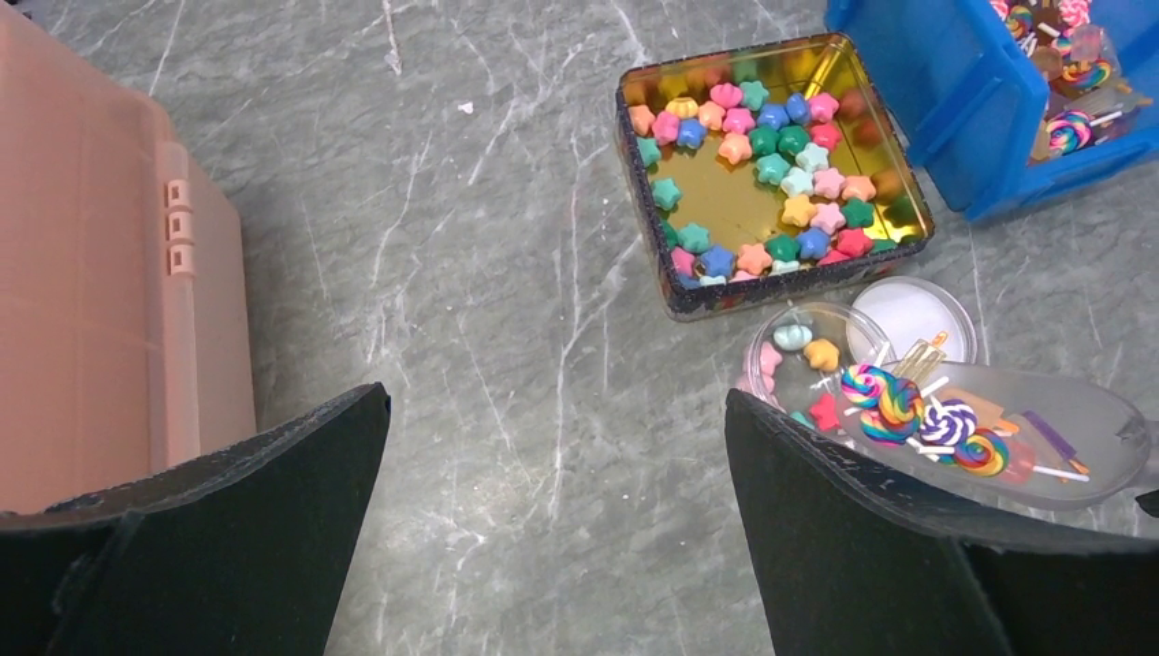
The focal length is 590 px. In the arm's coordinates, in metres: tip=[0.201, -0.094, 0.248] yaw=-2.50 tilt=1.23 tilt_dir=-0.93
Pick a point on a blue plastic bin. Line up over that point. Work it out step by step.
Blue plastic bin: pixel (960, 82)
Spot straight below the gripper: (564, 484)
Gap right in the picture: about 0.244 m
Gap up in the picture: about 0.237 m
Picture right, in the arm's axes = (cos(yaw), sin(yaw)) = (cos(-2.50), sin(-2.50)) = (-0.801, -0.598)
Picture up, in the arm's axes = (-sin(yaw), cos(yaw)) = (0.598, -0.801)
Move = gap right * picture right + gap up * picture up = 0.244 * (-0.801, -0.598) + 0.237 * (0.598, -0.801) = (-0.054, -0.336) m
Target = tip + move = (0.201, -0.094) + (-0.054, -0.336) = (0.147, -0.430) m
Length of the move = sqrt((-0.054)^2 + (-0.336)^2) = 0.340 m
Lined up before the move (within 0.02 m)? 0.340 >= 0.02, so no
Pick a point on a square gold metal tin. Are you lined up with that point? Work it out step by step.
Square gold metal tin: pixel (811, 64)
Spot straight below the gripper: (564, 484)
Gap right in the picture: about 0.180 m
Gap up in the picture: about 0.304 m
Picture right, in the arm's axes = (cos(yaw), sin(yaw)) = (cos(-2.50), sin(-2.50)) = (-0.801, -0.598)
Picture up, in the arm's axes = (-sin(yaw), cos(yaw)) = (0.598, -0.801)
Move = gap right * picture right + gap up * picture up = 0.180 * (-0.801, -0.598) + 0.304 * (0.598, -0.801) = (0.038, -0.351) m
Target = tip + move = (0.201, -0.094) + (0.038, -0.351) = (0.239, -0.445) m
Length of the move = sqrt(0.038^2 + (-0.351)^2) = 0.353 m
Lined up (within 0.02 m)? 0.353 >= 0.02, so no
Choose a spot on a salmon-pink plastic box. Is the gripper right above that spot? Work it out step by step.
Salmon-pink plastic box: pixel (126, 386)
Spot straight below the gripper: (564, 484)
Gap right in the picture: about -0.198 m
Gap up in the picture: about 0.029 m
Picture right, in the arm's axes = (cos(yaw), sin(yaw)) = (cos(-2.50), sin(-2.50)) = (-0.801, -0.598)
Picture up, in the arm's axes = (-sin(yaw), cos(yaw)) = (0.598, -0.801)
Move = gap right * picture right + gap up * picture up = -0.198 * (-0.801, -0.598) + 0.029 * (0.598, -0.801) = (0.176, 0.095) m
Target = tip + move = (0.201, -0.094) + (0.176, 0.095) = (0.377, 0.001) m
Length of the move = sqrt(0.176^2 + 0.095^2) = 0.200 m
Lined up (within 0.02 m)? 0.200 >= 0.02, so no
